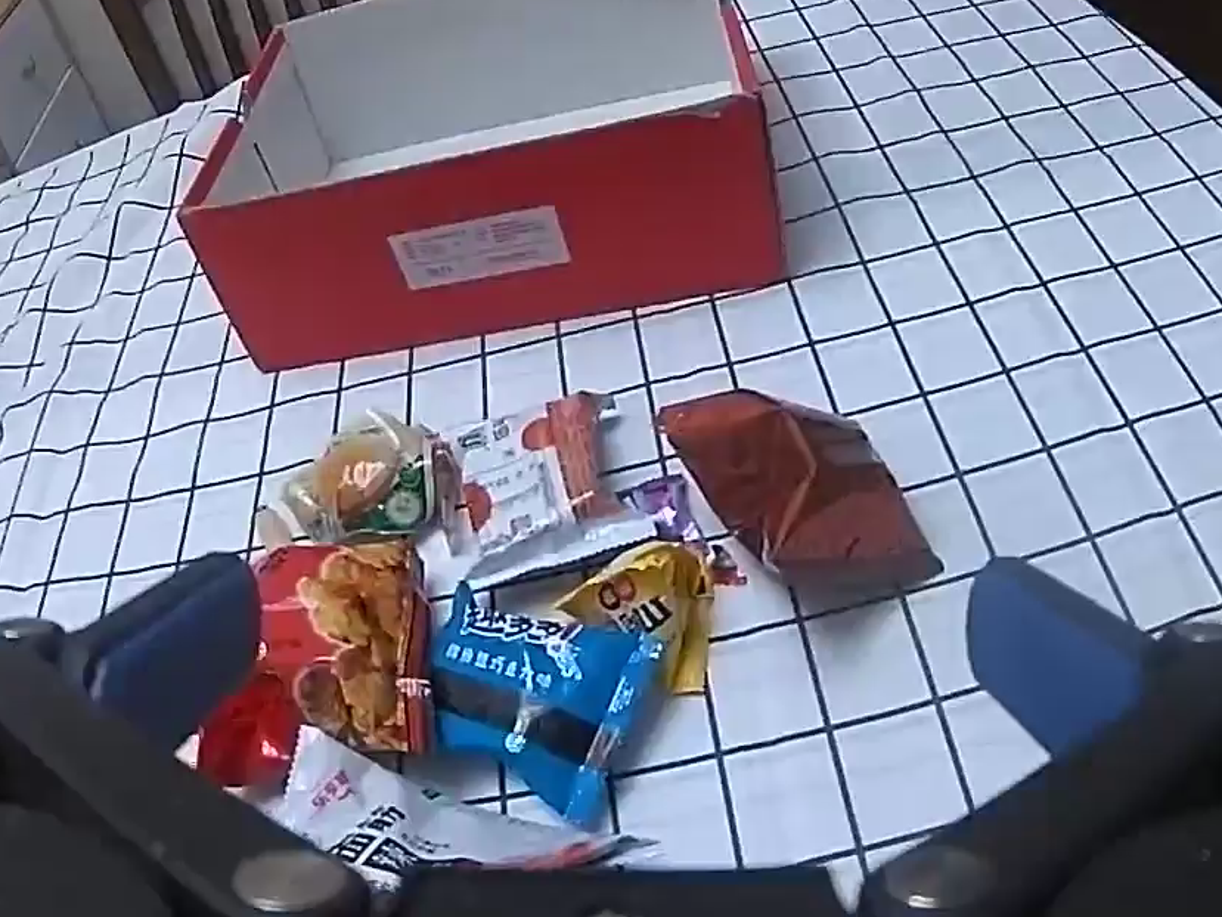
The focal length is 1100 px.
**Question:** To get the white packet at (360, 811) sliding toward the brown wrapper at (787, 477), which side of it do I hit, right or left, camera view?
**Answer:** left

**Question:** A snug case is made for the brown wrapper and another for the red cardboard box at (557, 90). Which case should the gripper reach for to store the red cardboard box at (557, 90), the smaller box or the bigger box?
**Answer:** the bigger box

**Question:** To centre the white packet at (360, 811) in the photo, should the camera be panned right or left?
**Answer:** left

